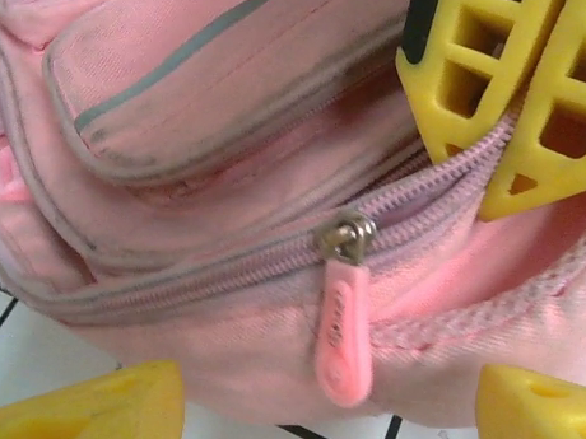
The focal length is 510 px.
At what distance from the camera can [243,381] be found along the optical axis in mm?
128

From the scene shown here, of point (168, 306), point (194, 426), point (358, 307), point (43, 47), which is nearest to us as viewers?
point (358, 307)

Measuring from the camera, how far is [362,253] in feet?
0.33

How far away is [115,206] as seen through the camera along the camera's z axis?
17.6 centimetres

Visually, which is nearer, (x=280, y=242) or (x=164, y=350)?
(x=280, y=242)

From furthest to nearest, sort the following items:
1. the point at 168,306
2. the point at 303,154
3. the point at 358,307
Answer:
1. the point at 303,154
2. the point at 168,306
3. the point at 358,307

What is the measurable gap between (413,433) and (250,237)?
0.11 m

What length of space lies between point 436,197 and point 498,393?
0.04 metres

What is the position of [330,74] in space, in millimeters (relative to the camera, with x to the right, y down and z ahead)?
(11, -42, 144)

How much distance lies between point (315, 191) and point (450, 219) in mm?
47

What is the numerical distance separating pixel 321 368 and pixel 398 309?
0.02 meters

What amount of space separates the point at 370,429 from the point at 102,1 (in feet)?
0.80

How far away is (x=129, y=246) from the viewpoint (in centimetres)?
16.1

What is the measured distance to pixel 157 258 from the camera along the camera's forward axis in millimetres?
153

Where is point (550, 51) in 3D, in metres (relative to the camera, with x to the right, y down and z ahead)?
(0.046, -0.030, 0.086)

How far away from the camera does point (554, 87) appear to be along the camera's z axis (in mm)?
88

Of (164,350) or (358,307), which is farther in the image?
(164,350)

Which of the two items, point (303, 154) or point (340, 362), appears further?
point (303, 154)

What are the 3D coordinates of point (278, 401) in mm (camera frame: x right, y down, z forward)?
(-4, 46, 129)

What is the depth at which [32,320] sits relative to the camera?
0.26m

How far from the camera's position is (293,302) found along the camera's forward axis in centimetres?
11.1

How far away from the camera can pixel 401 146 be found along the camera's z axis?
0.434 ft

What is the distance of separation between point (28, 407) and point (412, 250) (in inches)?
2.83
